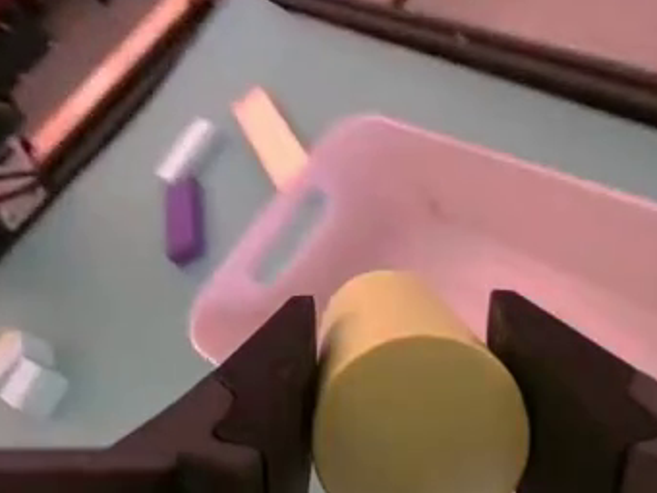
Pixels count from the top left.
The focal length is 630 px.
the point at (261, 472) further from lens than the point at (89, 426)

no

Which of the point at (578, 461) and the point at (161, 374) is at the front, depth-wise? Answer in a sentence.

The nearer to the camera, of the point at (578, 461) and the point at (161, 374), is the point at (578, 461).

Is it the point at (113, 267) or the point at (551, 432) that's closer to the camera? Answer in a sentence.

In the depth comparison of the point at (113, 267) and the point at (551, 432), the closer one is the point at (551, 432).

